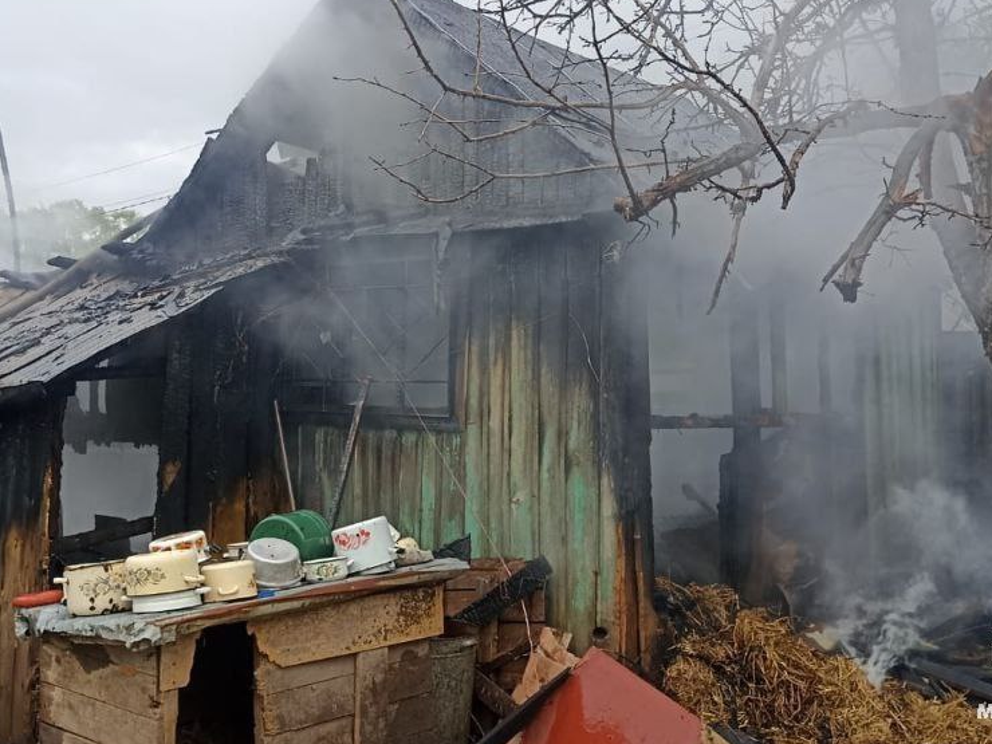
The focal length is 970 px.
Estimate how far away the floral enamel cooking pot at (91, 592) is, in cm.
510.9
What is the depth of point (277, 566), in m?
5.375
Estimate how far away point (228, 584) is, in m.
5.117
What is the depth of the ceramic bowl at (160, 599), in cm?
498.8
